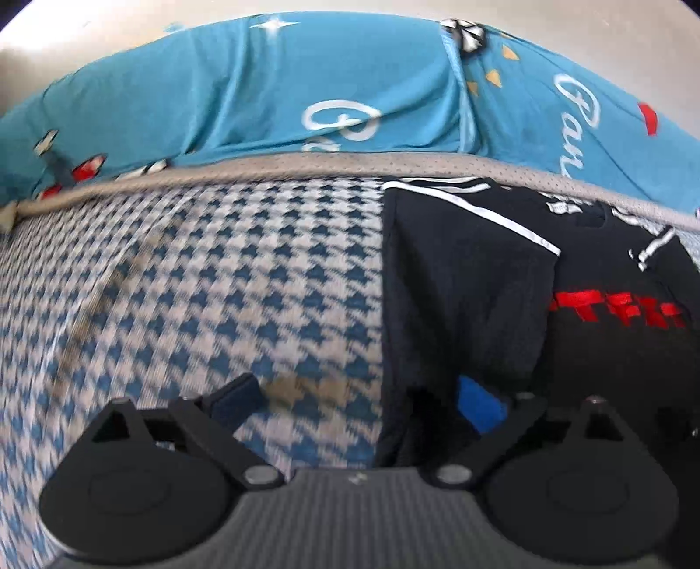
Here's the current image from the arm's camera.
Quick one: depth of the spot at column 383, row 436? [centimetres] About 12.9 cm.
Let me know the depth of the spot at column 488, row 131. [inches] Its depth is about 11.7 in.
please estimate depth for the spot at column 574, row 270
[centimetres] 20.9 cm or so.
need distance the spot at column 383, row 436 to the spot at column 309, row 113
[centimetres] I get 30.2 cm.
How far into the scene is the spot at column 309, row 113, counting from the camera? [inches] Around 11.4 in.
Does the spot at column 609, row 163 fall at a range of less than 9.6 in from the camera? No.
